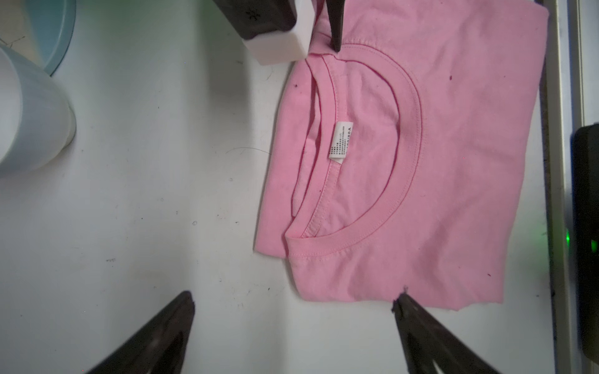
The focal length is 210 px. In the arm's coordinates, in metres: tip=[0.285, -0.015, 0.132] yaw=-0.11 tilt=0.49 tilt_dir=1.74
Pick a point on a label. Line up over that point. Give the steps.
Label: pixel (342, 134)
Where the gripper would land: (313, 237)
Offset right in the picture ≈ 0.027 m
Offset up in the picture ≈ 0.094 m
Picture right, in the arm's axes = (cos(yaw), sin(yaw)) = (cos(-0.11), sin(-0.11)) = (0.994, -0.110)
Picture up, in the arm's axes = (-sin(yaw), cos(yaw)) = (0.110, 0.994)
Move = offset right * picture right + offset up * picture up = 0.027 * (0.994, -0.110) + 0.094 * (0.110, 0.994) = (0.037, 0.090) m
New position = tip + move = (0.285, -0.015) + (0.037, 0.090) = (0.322, 0.075) m
Distance to move = sqrt(0.037^2 + 0.090^2) = 0.097 m
Already lined up (within 0.02 m)? 0.097 >= 0.02, so no
